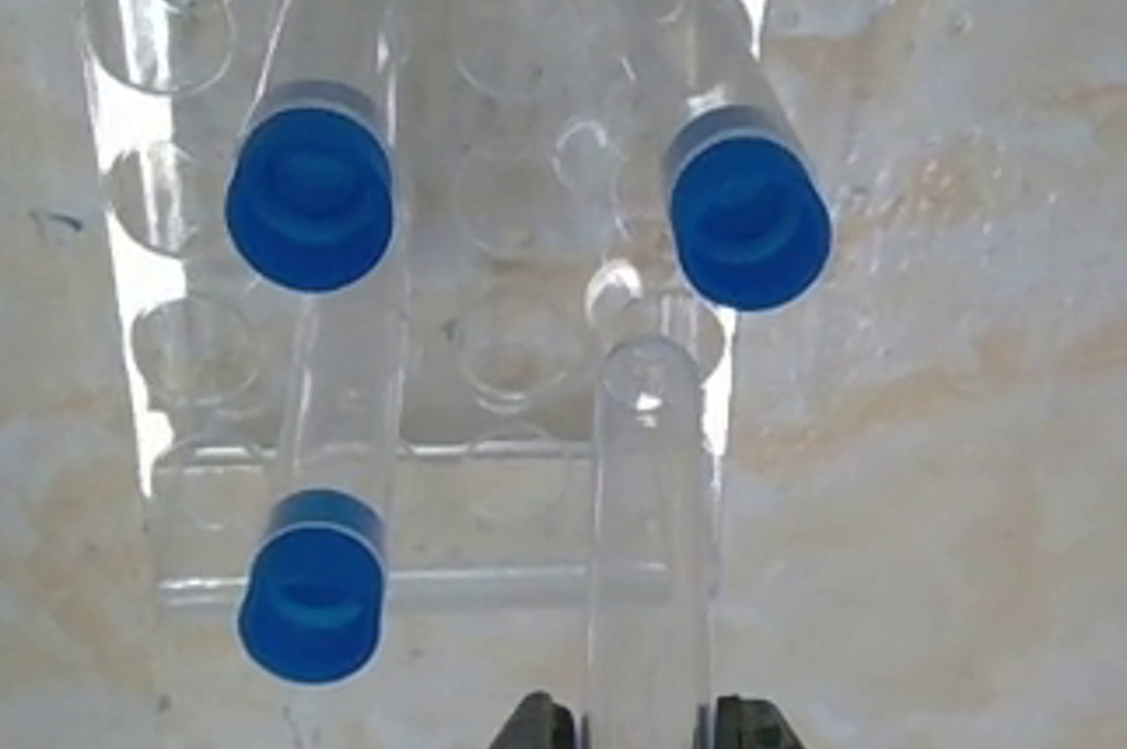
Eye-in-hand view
- estimated width of the blue lid near x=302, y=190 (m): 0.012
- d(the blue lid near x=302, y=190, the tube near x=323, y=558) (m): 0.036
